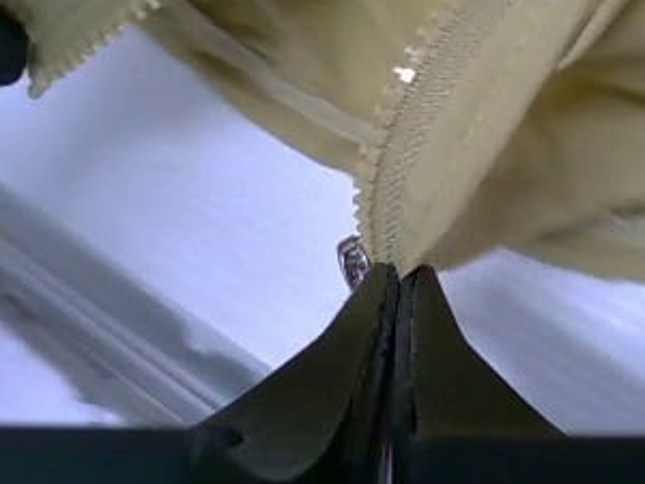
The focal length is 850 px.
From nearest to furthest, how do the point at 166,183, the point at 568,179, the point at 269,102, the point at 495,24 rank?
the point at 495,24, the point at 568,179, the point at 269,102, the point at 166,183

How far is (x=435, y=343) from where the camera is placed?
4.14 inches

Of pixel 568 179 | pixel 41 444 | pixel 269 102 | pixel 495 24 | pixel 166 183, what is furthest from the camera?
pixel 166 183

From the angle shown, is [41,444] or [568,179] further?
[568,179]

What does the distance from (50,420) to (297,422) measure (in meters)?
0.228

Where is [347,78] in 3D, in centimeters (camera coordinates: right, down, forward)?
(0.6, -4.1, 20.8)

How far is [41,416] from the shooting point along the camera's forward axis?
0.957 ft

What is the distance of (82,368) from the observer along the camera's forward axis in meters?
0.280

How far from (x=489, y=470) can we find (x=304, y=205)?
19.5 cm

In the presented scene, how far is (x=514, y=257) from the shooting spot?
19.5 cm

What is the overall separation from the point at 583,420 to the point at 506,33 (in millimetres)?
95

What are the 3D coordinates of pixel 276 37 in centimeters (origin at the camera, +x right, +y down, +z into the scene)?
(-1.2, -5.3, 21.8)

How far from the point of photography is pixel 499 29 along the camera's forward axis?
0.154m

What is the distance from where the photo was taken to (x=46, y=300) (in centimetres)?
28.5

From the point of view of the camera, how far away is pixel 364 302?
124mm

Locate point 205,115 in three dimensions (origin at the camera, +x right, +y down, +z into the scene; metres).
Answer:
(-0.032, -0.036, 0.240)

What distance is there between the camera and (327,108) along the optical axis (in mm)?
212

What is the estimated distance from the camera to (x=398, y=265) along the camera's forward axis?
0.142m

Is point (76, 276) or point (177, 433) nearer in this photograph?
point (177, 433)

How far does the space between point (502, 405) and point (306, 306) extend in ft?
0.485

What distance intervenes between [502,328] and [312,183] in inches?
2.46

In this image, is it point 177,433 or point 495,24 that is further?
point 495,24

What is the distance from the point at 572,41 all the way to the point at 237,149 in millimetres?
110
